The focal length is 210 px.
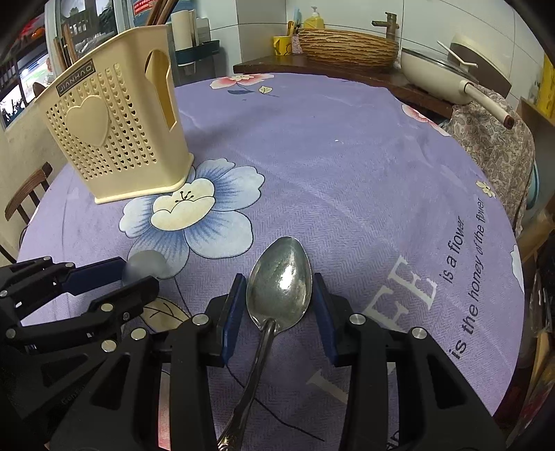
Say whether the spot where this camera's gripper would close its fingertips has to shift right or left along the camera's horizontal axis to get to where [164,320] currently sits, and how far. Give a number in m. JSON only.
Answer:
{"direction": "left", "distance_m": 0.074}

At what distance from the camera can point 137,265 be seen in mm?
140

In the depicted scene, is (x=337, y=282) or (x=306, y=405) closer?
(x=306, y=405)

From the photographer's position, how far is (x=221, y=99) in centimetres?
34.4

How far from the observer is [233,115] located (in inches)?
11.34

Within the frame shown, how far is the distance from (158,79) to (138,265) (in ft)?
0.504

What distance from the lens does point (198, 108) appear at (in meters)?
0.324

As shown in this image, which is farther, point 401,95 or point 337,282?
point 401,95

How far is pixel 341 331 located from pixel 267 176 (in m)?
0.149

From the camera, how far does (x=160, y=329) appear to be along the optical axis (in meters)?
0.111

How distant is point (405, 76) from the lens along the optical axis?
47.9 cm

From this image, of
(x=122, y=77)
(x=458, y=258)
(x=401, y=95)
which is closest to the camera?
(x=122, y=77)

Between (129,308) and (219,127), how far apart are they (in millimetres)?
251

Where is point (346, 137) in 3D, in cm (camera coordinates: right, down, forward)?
(8.1, -10.1, 22.6)

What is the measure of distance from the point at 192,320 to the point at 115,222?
164 millimetres

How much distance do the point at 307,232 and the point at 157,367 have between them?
0.123m

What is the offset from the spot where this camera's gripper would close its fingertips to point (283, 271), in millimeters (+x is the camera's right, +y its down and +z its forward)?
(2, -10, -11)

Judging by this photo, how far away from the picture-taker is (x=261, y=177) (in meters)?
0.191

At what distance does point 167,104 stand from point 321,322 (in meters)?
0.205

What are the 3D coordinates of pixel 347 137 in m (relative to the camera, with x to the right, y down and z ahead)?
(0.082, -0.101, 0.226)

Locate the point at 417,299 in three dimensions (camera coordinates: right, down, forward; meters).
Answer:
(0.090, 0.048, 0.109)

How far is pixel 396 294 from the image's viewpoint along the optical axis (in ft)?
0.370

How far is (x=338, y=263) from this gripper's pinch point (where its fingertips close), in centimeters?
4.0

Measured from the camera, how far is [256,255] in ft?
0.464

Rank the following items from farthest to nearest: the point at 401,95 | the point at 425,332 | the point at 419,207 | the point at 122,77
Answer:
the point at 401,95
the point at 419,207
the point at 122,77
the point at 425,332

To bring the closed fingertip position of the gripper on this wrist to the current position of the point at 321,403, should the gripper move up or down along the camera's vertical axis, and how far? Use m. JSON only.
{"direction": "down", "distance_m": 0.055}
